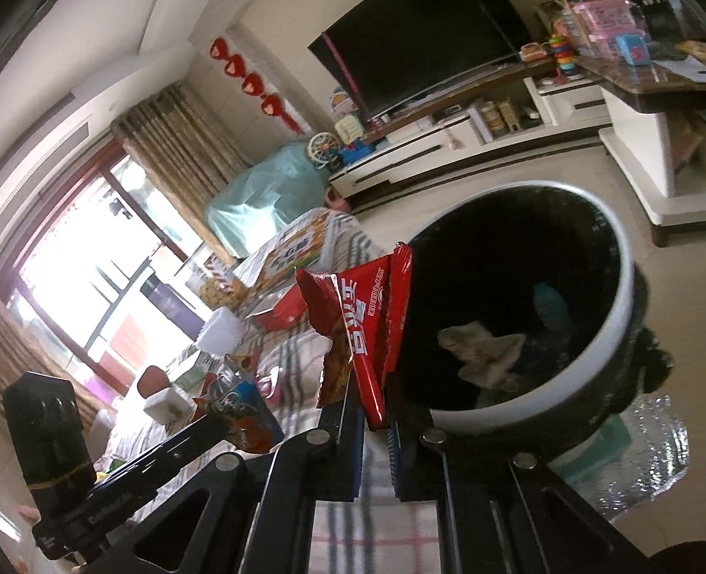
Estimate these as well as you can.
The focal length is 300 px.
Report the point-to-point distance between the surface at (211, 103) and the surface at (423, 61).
2.26 m
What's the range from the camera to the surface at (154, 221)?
2.29 m
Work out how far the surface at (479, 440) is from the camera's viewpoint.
0.12 m
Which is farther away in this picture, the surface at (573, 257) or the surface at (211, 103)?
The surface at (211, 103)
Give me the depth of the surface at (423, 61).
1.32 m
